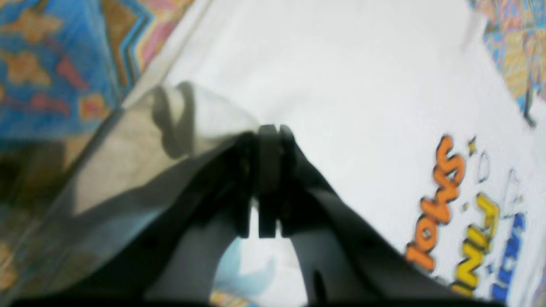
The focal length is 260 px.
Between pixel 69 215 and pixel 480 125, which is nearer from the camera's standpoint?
pixel 69 215

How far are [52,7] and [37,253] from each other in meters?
0.11

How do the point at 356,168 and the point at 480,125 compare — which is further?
the point at 480,125

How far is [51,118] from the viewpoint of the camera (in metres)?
0.11

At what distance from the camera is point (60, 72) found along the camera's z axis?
11.5cm

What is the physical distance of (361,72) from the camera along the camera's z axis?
21.4cm

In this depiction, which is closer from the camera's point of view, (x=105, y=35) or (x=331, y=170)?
(x=105, y=35)

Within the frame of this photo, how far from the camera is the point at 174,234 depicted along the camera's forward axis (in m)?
0.06

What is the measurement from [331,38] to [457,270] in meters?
0.29

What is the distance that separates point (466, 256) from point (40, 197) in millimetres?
399

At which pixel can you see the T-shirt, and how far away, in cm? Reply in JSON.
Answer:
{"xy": [339, 78], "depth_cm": 20.2}

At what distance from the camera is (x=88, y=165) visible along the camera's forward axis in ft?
0.39

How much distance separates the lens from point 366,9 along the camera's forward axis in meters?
0.22

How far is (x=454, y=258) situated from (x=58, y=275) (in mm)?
357

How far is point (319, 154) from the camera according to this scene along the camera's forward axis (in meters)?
0.19

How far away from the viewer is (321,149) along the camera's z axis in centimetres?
19.3

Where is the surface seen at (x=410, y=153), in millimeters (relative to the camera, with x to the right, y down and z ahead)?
(128, 0, 249)

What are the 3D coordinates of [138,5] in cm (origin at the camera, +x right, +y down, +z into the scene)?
(-6.8, -7.5, 13.1)
